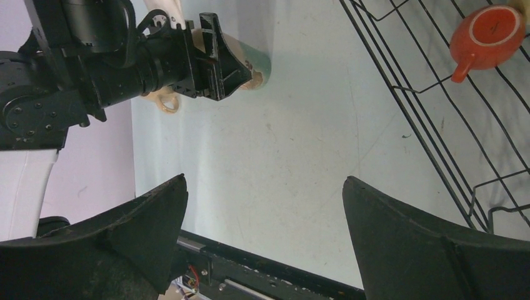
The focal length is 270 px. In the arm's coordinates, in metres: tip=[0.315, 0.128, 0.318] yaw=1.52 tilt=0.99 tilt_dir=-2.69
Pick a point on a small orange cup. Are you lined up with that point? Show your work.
Small orange cup: pixel (488, 35)
Spot straight below the gripper: (388, 150)
Gap right in the image ~ 0.106 m
Gap up in the image ~ 0.124 m
Image right, in the arm's axes = (cos(yaw), sin(yaw)) = (cos(1.52), sin(1.52)) = (0.051, 0.999)
Image up, in the arm's axes = (-sin(yaw), cos(yaw)) = (-0.999, 0.051)
Move = gap right * image right + gap up * image up = 0.106 * (0.051, 0.999) + 0.124 * (-0.999, 0.051) = (-0.118, 0.112) m
New position = tip + move = (0.315, 0.128) + (-0.118, 0.112) = (0.197, 0.240) m
Distance to move = sqrt((-0.118)**2 + 0.112**2) = 0.163 m
Lined up (within 0.02 m)? 0.163 >= 0.02, so no
